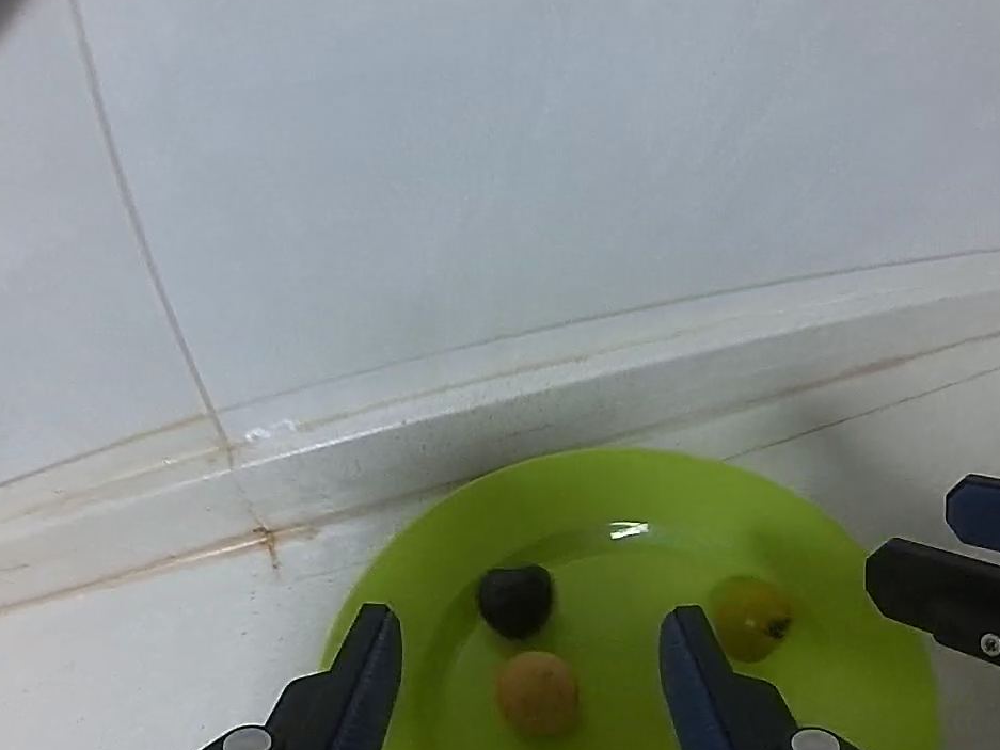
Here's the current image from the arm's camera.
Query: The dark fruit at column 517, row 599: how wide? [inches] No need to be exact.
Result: 1 inch wide.
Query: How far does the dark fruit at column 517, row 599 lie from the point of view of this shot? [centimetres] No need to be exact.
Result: Around 22 centimetres.
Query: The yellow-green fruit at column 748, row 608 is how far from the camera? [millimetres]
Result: It's 211 millimetres away.
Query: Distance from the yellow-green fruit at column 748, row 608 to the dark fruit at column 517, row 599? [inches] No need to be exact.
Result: Close to 3 inches.
